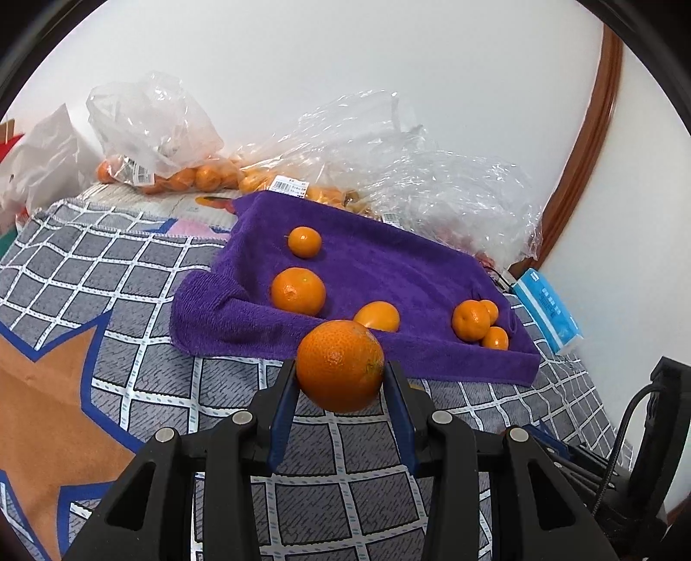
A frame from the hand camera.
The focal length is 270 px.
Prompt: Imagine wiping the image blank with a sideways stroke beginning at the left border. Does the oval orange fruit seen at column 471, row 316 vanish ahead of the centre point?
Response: No.

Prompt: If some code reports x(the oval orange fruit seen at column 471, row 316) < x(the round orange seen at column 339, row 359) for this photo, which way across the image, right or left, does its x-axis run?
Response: Left.

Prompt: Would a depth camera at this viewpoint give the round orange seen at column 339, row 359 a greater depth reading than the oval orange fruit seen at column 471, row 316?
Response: No.

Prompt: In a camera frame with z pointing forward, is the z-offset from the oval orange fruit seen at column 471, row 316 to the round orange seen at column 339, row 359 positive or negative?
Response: Negative.

